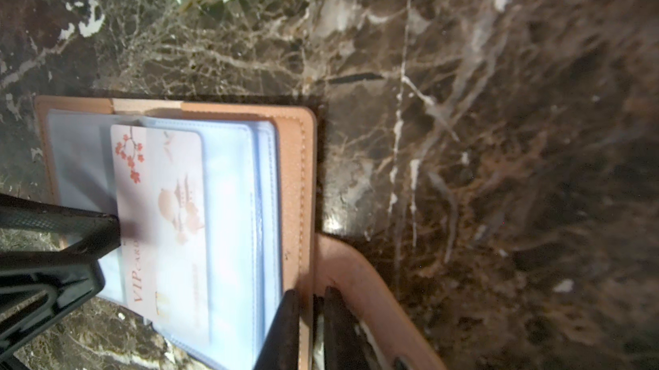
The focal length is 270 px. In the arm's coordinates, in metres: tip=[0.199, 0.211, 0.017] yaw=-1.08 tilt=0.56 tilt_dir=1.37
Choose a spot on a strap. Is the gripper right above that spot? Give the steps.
Strap: at (360, 275)
Spot straight below the gripper: (307, 303)
Gap right in the image: about 0.018 m
Gap up in the image: about 0.013 m
Image right, in the arm's axes = (cos(yaw), sin(yaw)) = (cos(-1.08), sin(-1.08)) = (0.471, -0.882)
Image up, in the arm's axes = (-sin(yaw), cos(yaw)) = (0.882, 0.471)
Move = gap right * image right + gap up * image up = 0.018 * (0.471, -0.882) + 0.013 * (0.882, 0.471) = (0.020, -0.010) m
Target = tip + move = (0.199, 0.211) + (0.020, -0.010) = (0.219, 0.201) m
Distance to move = sqrt(0.020^2 + (-0.010)^2) = 0.022 m
Lined up (within 0.02 m)? 0.022 >= 0.02, so no
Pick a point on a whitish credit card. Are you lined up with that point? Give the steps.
Whitish credit card: at (164, 191)
Spot straight below the gripper: (307, 303)
Gap right in the image: about -0.063 m
Gap up in the image: about 0.031 m
Image right, in the arm's axes = (cos(yaw), sin(yaw)) = (cos(-1.08), sin(-1.08)) = (0.471, -0.882)
Image up, in the arm's axes = (-sin(yaw), cos(yaw)) = (0.882, 0.471)
Move = gap right * image right + gap up * image up = -0.063 * (0.471, -0.882) + 0.031 * (0.882, 0.471) = (-0.002, 0.070) m
Target = tip + move = (0.199, 0.211) + (-0.002, 0.070) = (0.197, 0.281) m
Distance to move = sqrt((-0.002)^2 + 0.070^2) = 0.070 m
Lined up (within 0.02 m)? 0.070 >= 0.02, so no
